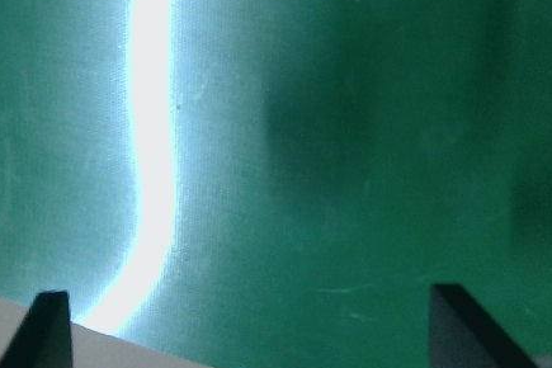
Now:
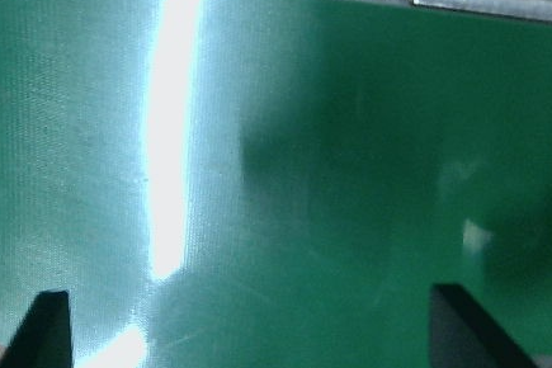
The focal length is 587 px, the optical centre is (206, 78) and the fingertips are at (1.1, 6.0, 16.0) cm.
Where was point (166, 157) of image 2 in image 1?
[153, 112]
